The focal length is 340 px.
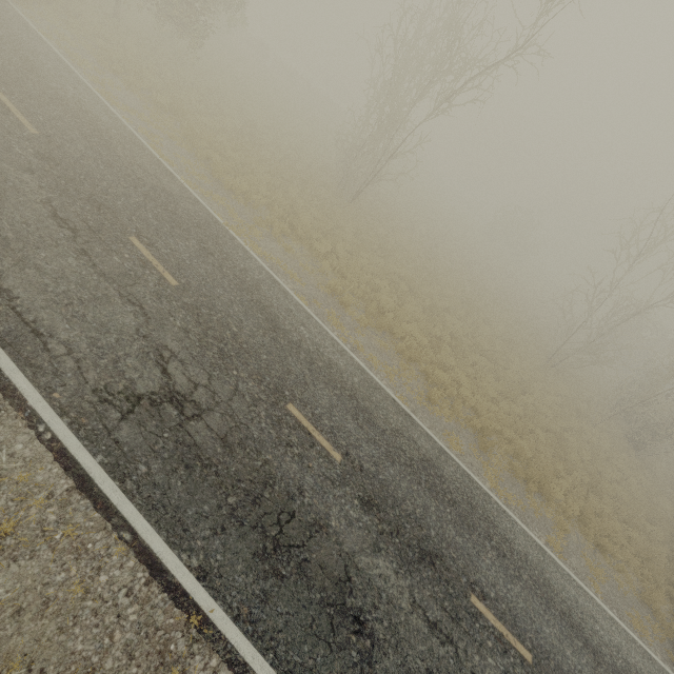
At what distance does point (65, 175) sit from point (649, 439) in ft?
104

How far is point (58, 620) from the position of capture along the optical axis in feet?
13.6

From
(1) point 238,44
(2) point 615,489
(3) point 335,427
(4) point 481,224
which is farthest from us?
(4) point 481,224

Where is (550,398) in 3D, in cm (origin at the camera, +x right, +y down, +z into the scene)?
(1200, 347, 1897)

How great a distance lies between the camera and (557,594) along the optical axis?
30.0ft

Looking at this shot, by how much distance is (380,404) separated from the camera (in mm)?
10094

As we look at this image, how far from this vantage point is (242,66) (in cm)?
2973

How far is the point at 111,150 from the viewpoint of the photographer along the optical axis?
34.6ft

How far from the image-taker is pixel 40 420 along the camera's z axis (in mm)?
5199

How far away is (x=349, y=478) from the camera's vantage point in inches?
300

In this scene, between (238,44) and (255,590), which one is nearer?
(255,590)

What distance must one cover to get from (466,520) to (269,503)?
5.66 m

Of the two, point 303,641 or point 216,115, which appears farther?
point 216,115

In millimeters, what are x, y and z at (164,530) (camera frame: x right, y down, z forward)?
(-2643, 2966, 5172)

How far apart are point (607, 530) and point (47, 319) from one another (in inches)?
732

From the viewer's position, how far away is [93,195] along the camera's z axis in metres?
8.77

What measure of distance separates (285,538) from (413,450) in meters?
4.72

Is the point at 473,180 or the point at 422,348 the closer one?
the point at 422,348

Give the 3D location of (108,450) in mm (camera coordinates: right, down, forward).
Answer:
(-3668, 1821, 5422)

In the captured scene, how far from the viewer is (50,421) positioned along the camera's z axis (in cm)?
524

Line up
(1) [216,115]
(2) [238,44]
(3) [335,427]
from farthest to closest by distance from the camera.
(2) [238,44] → (1) [216,115] → (3) [335,427]
